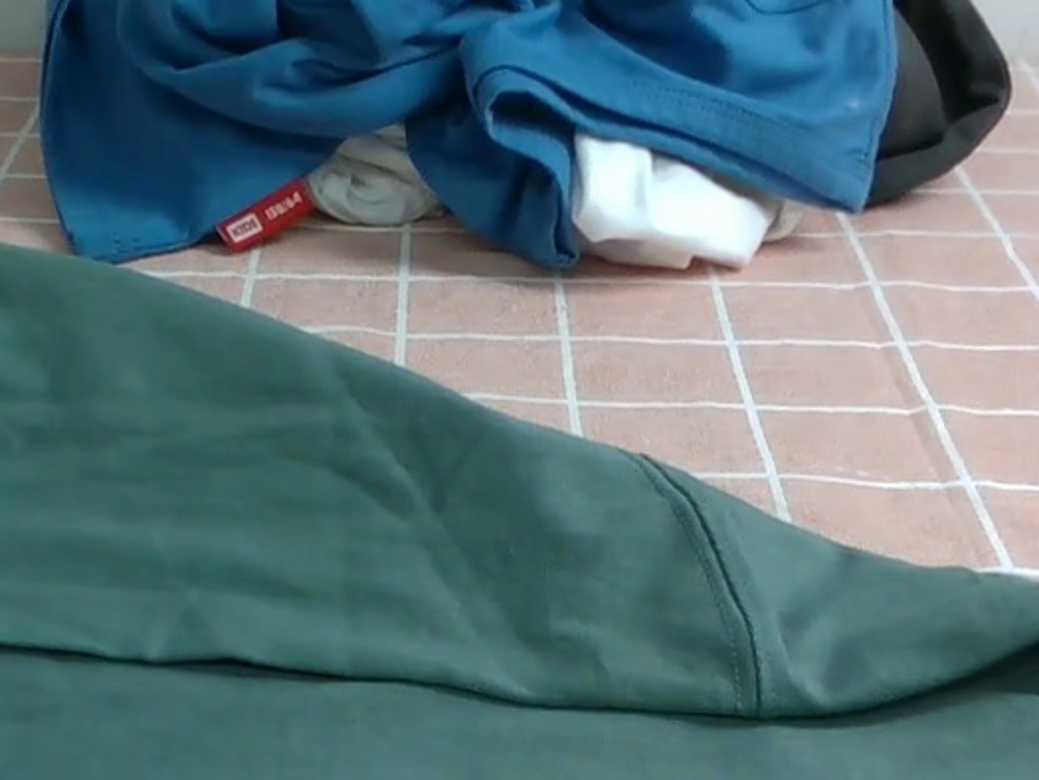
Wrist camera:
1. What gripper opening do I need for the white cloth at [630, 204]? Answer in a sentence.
I'd put it at 32 mm.
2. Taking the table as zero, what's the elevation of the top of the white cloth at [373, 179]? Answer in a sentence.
It reaches 28 mm.
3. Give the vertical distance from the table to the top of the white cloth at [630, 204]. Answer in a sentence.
Its top is 39 mm up.
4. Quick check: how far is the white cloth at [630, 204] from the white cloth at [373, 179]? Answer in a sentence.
I get 93 mm.
